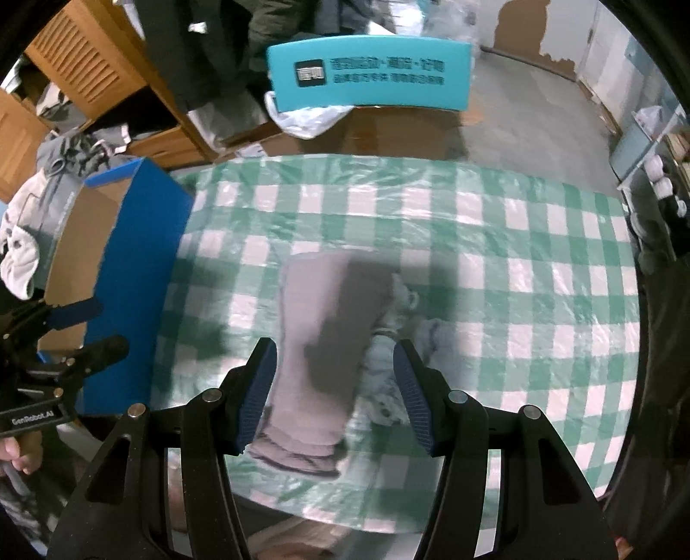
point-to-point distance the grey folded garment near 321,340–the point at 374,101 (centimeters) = 40.2
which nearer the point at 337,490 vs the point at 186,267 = point at 337,490
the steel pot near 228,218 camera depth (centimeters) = Not in view.
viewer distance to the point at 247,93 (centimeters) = 64.5
